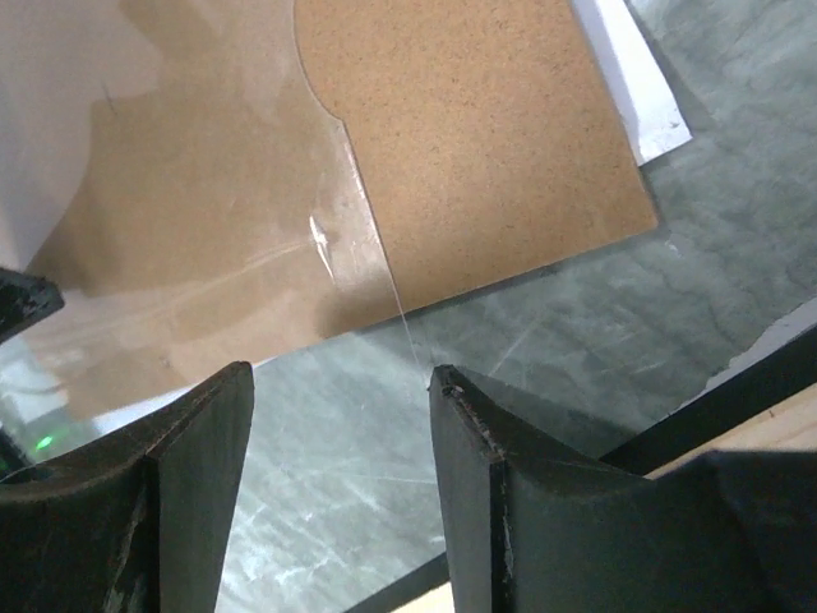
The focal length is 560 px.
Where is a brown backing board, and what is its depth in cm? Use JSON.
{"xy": [461, 141], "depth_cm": 12.0}
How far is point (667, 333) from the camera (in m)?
0.115
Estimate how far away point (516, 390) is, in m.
0.141
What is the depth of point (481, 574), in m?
0.084
